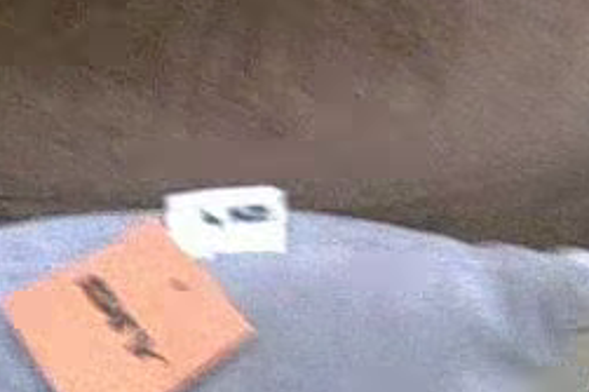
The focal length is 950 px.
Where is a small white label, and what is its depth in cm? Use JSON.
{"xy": [219, 221], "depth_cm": 24.4}
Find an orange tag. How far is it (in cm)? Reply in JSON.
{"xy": [132, 322], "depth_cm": 23.1}
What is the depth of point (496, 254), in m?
0.254
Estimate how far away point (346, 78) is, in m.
0.313
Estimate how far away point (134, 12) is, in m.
0.303
